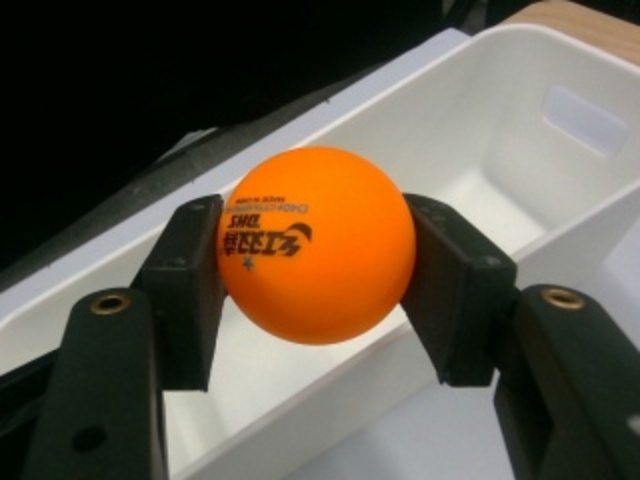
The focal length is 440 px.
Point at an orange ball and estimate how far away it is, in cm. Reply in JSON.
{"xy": [317, 233], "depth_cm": 8.0}
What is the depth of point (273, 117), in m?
1.32
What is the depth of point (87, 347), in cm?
6.2
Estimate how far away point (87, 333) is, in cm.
6.4
